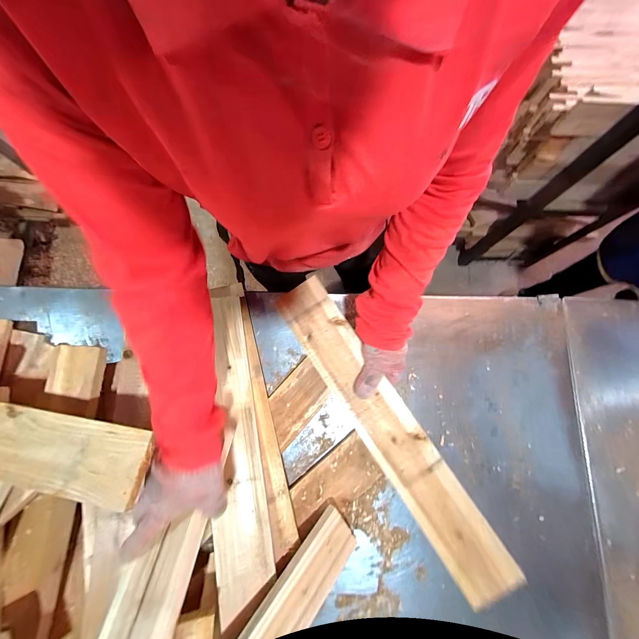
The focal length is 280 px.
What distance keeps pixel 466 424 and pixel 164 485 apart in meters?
0.465

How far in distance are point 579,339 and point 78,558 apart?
2.953 feet

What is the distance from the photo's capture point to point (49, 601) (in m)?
0.352

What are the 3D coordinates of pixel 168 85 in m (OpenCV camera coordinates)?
(-0.081, -0.125, 0.150)

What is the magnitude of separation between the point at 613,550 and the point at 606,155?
842 mm

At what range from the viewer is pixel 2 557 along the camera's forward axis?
14.46 inches

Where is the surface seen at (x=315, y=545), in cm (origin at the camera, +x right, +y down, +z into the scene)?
(-0.5, 31.7, 39.4)

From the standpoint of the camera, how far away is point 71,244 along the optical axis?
4.260ft

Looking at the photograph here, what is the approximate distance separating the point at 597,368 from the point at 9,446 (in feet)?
3.050

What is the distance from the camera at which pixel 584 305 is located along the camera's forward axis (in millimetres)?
537

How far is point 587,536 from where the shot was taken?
0.451 metres

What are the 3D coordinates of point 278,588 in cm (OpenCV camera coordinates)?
(-5.4, 35.3, 36.9)

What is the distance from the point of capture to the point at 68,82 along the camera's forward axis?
14.2cm

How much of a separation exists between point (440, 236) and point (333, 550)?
1.502 feet

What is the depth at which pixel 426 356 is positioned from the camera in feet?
1.684

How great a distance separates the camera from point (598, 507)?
0.457m

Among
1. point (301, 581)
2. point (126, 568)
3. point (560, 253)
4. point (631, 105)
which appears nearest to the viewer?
point (126, 568)

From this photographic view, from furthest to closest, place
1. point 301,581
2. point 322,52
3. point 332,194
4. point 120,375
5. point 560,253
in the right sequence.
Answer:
point 560,253
point 120,375
point 301,581
point 332,194
point 322,52

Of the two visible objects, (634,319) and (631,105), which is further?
(631,105)

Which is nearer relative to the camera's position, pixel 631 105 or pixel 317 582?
pixel 317 582

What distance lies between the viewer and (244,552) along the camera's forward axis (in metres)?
0.392

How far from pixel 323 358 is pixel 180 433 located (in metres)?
0.208

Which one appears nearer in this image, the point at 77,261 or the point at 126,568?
the point at 126,568
